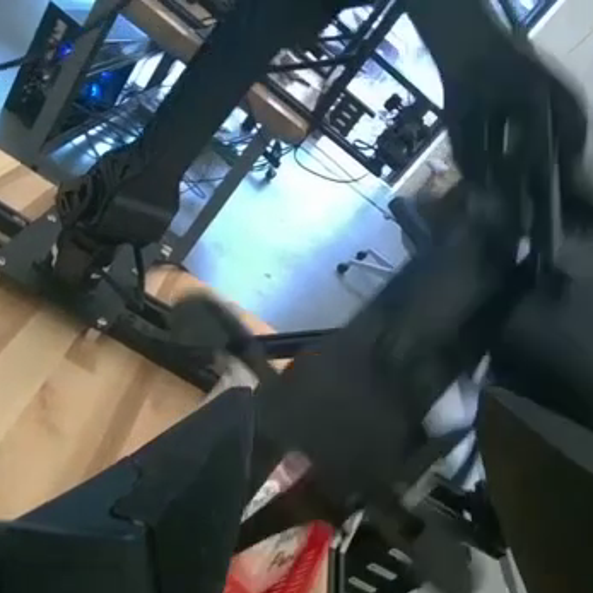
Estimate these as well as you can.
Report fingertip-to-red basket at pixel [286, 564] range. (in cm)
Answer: 38.9 centimetres.
